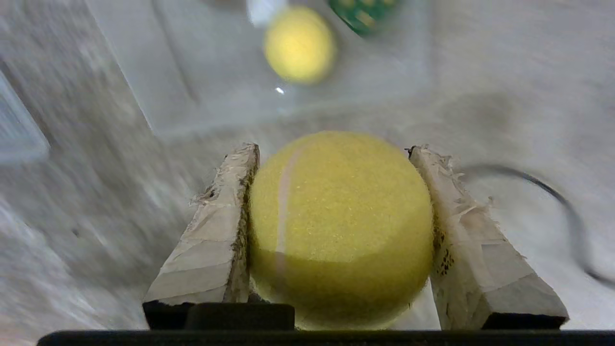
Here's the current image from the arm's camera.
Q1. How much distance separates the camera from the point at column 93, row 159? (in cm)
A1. Around 43.7 centimeters.

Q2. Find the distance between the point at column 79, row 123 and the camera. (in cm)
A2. Maybe 40.8 centimeters.

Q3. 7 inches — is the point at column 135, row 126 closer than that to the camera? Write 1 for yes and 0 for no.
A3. 0

